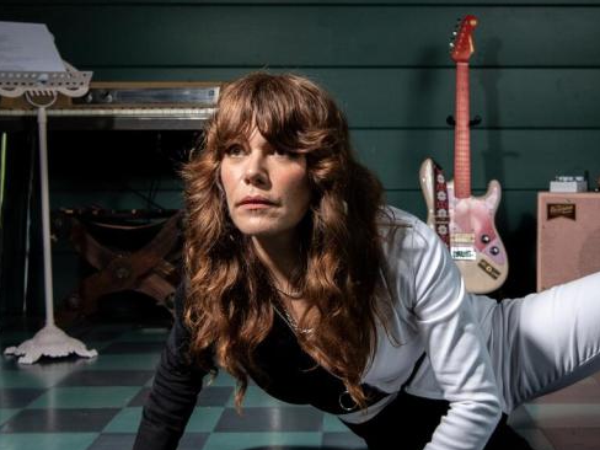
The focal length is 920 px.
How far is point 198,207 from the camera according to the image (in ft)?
4.67

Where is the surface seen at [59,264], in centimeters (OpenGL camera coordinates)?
(-104, -17, -412)

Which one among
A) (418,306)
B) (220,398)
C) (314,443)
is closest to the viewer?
(418,306)

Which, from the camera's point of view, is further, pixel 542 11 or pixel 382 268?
pixel 542 11

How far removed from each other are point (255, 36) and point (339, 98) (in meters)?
0.46

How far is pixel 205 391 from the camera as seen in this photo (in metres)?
2.60

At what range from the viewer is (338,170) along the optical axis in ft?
4.34

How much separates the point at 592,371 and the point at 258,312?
23.8 inches

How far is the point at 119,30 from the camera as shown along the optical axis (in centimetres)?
406

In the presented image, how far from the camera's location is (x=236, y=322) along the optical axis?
56.6 inches

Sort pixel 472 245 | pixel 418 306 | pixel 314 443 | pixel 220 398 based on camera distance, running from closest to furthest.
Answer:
pixel 418 306
pixel 314 443
pixel 220 398
pixel 472 245

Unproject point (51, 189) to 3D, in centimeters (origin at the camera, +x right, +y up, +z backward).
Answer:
(-107, 15, -411)

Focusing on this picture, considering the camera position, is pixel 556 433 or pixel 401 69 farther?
pixel 401 69

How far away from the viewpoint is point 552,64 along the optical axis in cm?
396

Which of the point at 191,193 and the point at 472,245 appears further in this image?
the point at 472,245

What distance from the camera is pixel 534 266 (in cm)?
396

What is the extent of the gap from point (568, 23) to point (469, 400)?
3028 mm

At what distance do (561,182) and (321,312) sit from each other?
2.35 metres

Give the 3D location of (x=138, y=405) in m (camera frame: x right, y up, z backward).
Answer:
(-0.42, -0.47, -2.44)

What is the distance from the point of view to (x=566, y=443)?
1968mm

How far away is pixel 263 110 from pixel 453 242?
97.6 inches

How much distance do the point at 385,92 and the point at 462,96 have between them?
0.38m

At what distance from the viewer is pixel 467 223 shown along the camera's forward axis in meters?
3.68
